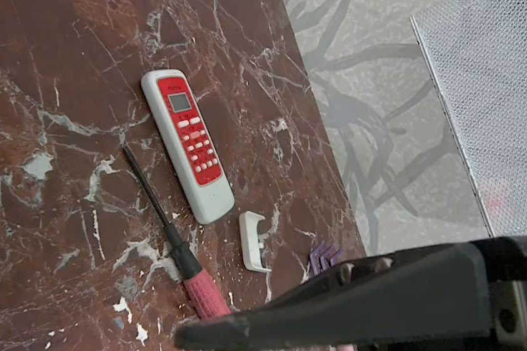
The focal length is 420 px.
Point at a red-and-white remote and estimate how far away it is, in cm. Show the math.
Position in the image: (165, 87)
Opposite edges: (159, 70), (219, 217)
Size in the image = √((219 − 159)² + (217 − 70)²) = 159 px
True size ≈ 13.3 cm
Distance = focal length × true size ÷ size in the image = 420 × 13.3 ÷ 159 = 35.1 cm
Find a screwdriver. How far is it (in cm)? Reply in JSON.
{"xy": [207, 300], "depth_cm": 32.8}
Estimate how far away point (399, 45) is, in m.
0.747
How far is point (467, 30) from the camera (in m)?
0.609
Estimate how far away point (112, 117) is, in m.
0.329
